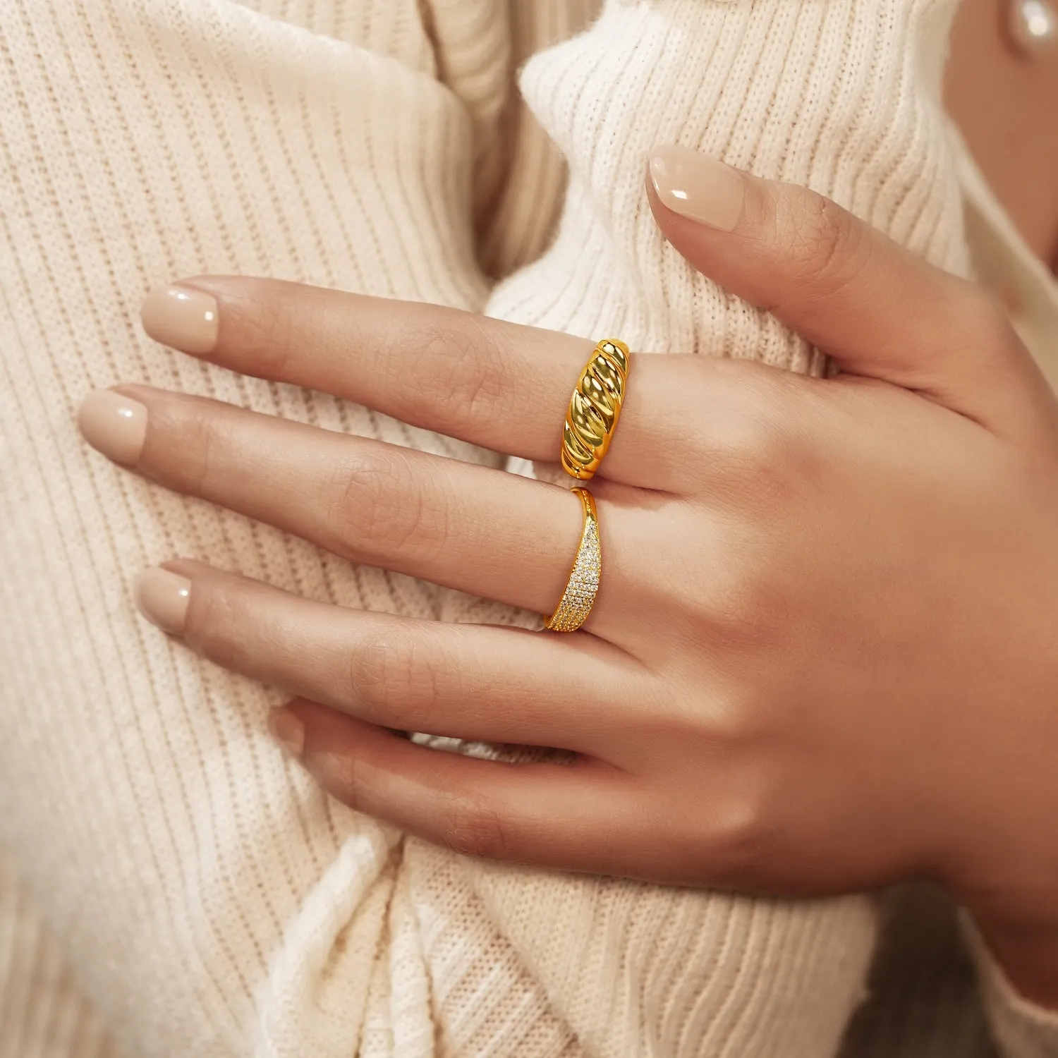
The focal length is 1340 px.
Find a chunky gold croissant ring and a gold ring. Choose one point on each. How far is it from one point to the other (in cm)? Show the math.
Chunky gold croissant ring: pixel (594, 410), depth ~ 18.5 cm
Gold ring: pixel (581, 573), depth ~ 18.6 cm
Offset across the image ~ 2.3 cm
Depth offset = 18.6 - 18.5 = 0.1 cm
Straight-line distance = sqrt(offset across the image**2 + depth offset**2) = sqrt(2.3**2 + 0.1**2) = 2.3 cm
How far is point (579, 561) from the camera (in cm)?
18.6
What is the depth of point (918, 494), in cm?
19.2
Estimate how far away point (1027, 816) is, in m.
0.207
